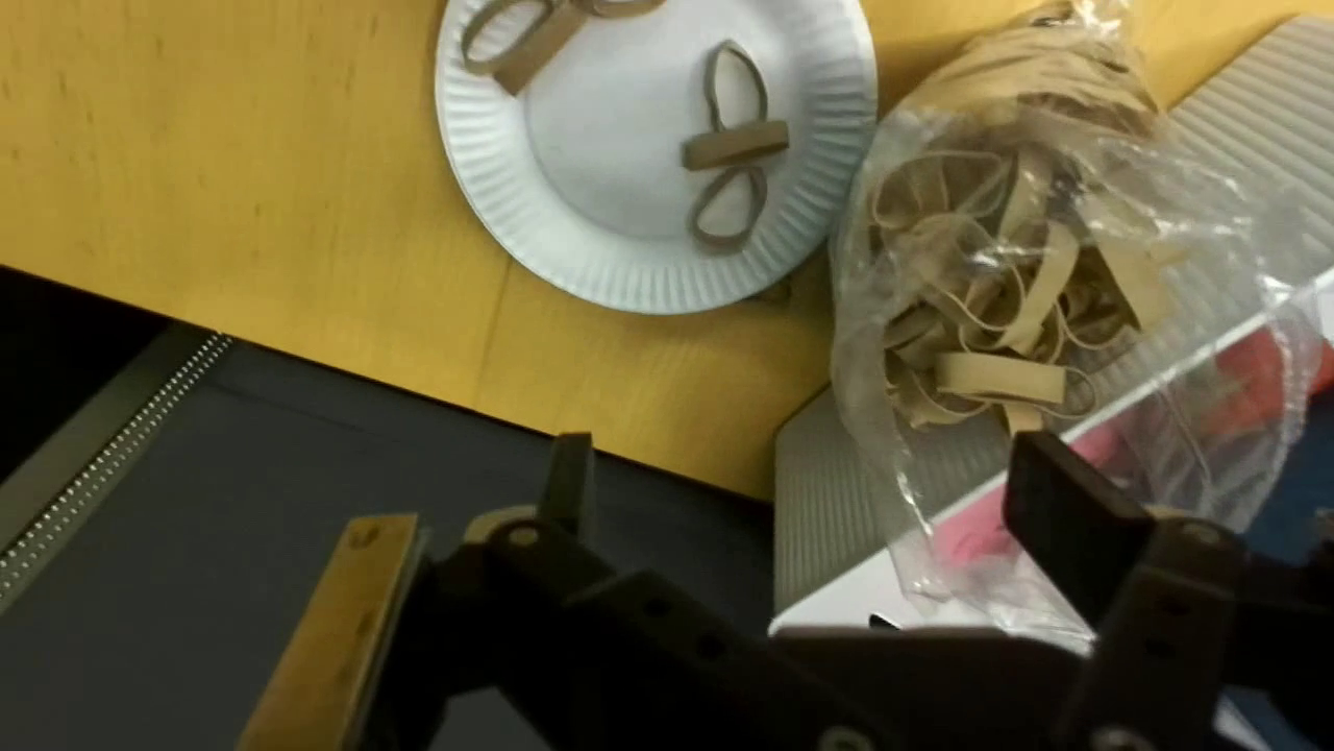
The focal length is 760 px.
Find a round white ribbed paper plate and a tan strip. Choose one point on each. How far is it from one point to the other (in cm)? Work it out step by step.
Round white ribbed paper plate: pixel (581, 189), depth ~ 43.7 cm
Tan strip: pixel (715, 149), depth ~ 40.8 cm
Gap across the image ~ 7.6 cm
Depth gap = 43.7 - 40.8 = 2.9 cm
Straight-line distance = sqrt(gap across the image**2 + depth gap**2) = sqrt(7.6**2 + 2.9**2) = 8.1 cm
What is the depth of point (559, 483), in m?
0.132
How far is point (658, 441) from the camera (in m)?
0.555
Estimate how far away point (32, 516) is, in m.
0.464
